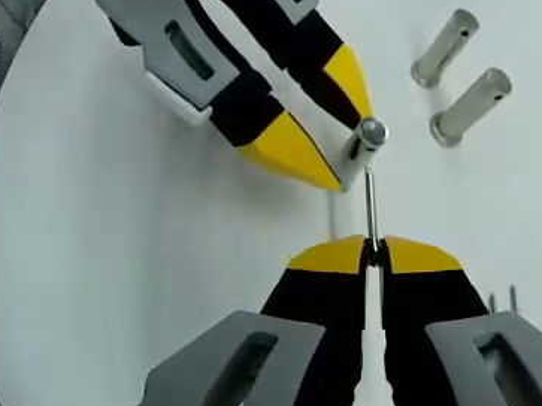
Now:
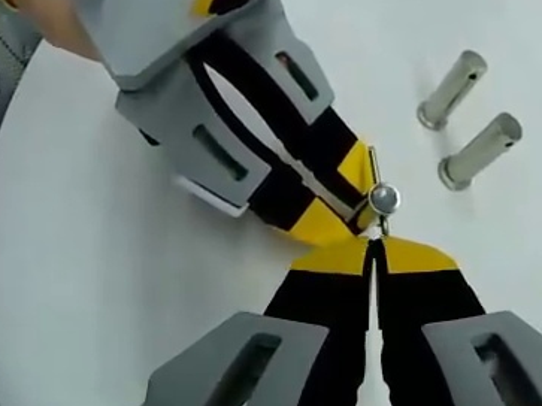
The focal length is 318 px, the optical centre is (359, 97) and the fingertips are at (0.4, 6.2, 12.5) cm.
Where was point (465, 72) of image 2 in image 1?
[457, 28]
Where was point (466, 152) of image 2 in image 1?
[457, 107]
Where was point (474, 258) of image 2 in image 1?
[462, 214]
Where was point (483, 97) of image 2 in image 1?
[474, 57]
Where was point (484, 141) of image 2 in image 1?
[474, 95]
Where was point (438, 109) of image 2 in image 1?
[431, 67]
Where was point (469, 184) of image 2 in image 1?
[460, 140]
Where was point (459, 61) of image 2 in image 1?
[451, 19]
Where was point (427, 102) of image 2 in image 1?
[421, 60]
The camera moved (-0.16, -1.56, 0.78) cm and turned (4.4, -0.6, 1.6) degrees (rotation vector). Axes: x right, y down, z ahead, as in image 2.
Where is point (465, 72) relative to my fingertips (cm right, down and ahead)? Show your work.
Same point in image 1: (457, 28)
Lens distortion: too large to triangulate
Depth ≈ 19.1 cm
Right of the camera ≈ 6.6 cm
Down from the camera ≈ -1.6 cm
Offset = (right, down, depth) - fingertips = (6.6, -1.6, 19.1) - (0.4, 6.2, 12.5) = (6.2, -7.8, 6.6) cm
Is that point where the fingertips would close? no
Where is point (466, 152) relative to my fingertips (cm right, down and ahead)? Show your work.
Same point in image 1: (457, 107)
Lens distortion: too large to triangulate
Depth ≈ 18.9 cm
Right of the camera ≈ 6.7 cm
Down from the camera ≈ 3.5 cm
Offset = (right, down, depth) - fingertips = (6.7, 3.5, 18.9) - (0.4, 6.2, 12.5) = (6.3, -2.7, 6.4) cm
Is that point where the fingertips would close? no
